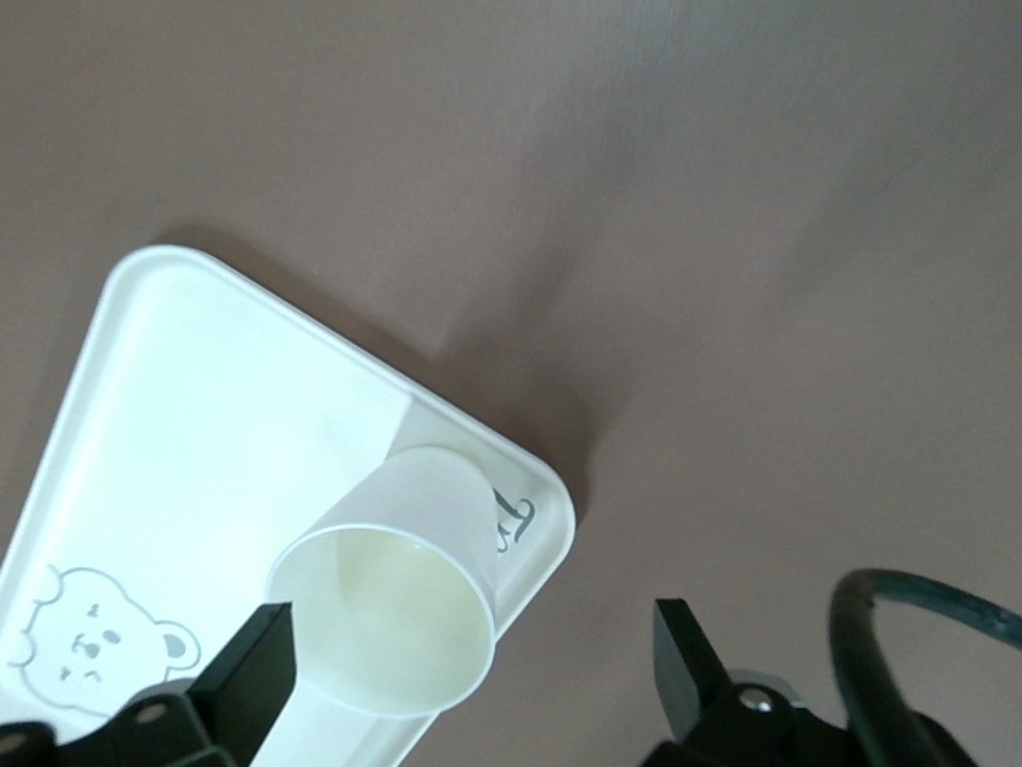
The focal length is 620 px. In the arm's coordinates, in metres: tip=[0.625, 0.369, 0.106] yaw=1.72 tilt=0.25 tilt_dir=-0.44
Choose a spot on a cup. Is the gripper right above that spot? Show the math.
Cup: at (412, 655)
Spot straight below the gripper: (519, 453)
Offset right in the picture ~ -0.031 m
Offset up in the picture ~ -0.049 m
Picture right, in the arm's axes = (cos(yaw), sin(yaw)) = (cos(1.72), sin(1.72)) = (-0.149, 0.989)
Picture up, in the arm's axes = (-sin(yaw), cos(yaw)) = (-0.989, -0.149)
Move = offset right * picture right + offset up * picture up = -0.031 * (-0.149, 0.989) + (-0.049) * (-0.989, -0.149) = (0.053, -0.023) m
New position = tip + move = (0.625, 0.369) + (0.053, -0.023) = (0.678, 0.346) m
Distance to move = sqrt(0.053**2 + (-0.023)**2) = 0.058 m
Lined up (within 0.02 m)? 0.058 >= 0.02, so no
